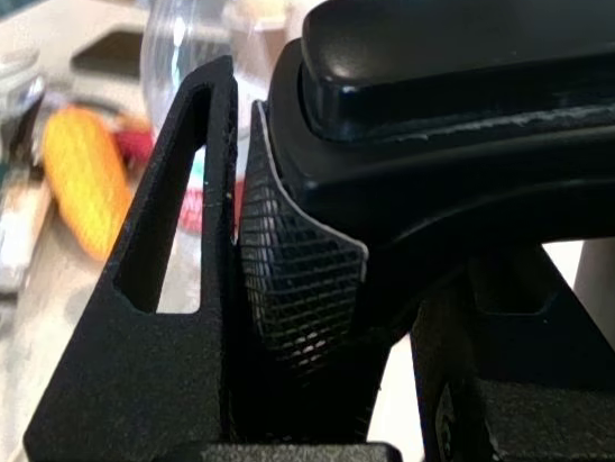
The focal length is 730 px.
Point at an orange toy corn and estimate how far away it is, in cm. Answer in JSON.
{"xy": [80, 150], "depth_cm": 49.4}
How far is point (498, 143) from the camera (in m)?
0.072
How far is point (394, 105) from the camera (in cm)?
7.5
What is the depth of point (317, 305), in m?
0.084
